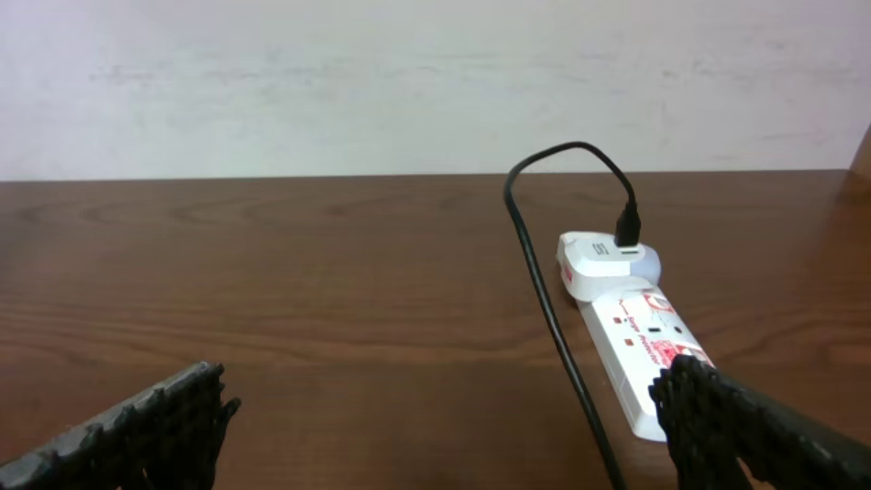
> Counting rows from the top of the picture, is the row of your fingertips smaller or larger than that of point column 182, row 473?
smaller
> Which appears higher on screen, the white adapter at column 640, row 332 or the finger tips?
the white adapter at column 640, row 332
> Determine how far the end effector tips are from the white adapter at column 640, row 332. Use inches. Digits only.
10.1
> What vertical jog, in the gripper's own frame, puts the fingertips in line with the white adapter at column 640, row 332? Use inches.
down by 4.4
